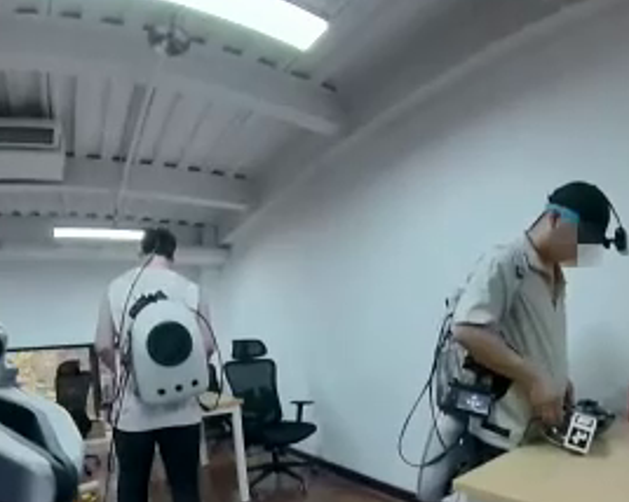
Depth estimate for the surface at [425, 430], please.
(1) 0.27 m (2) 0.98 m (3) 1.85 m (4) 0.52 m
3
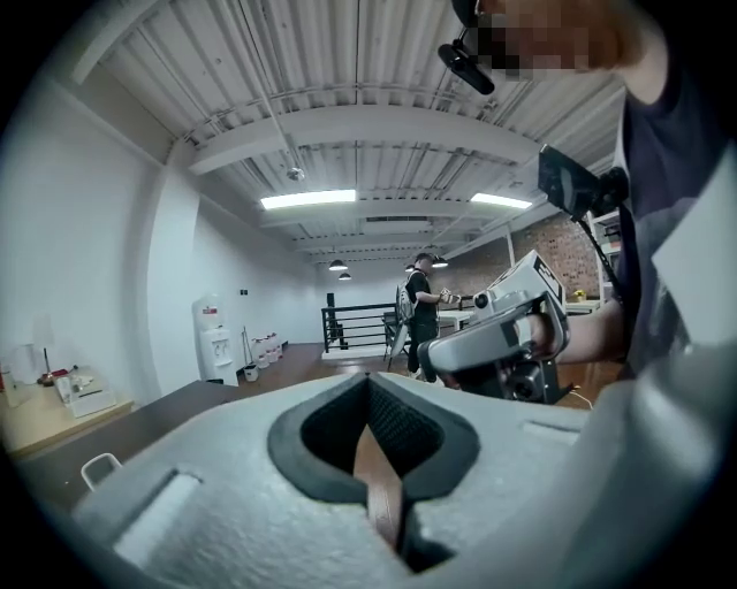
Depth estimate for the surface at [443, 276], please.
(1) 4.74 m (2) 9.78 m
1
